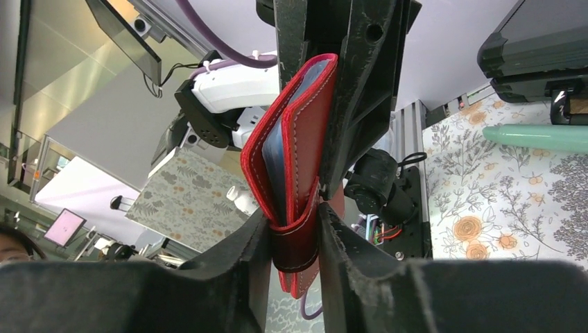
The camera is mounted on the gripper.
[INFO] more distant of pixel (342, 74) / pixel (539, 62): pixel (539, 62)
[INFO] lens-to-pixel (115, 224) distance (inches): 109.6
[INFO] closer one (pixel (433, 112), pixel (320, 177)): pixel (320, 177)
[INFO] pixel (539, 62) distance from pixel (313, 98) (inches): 17.4
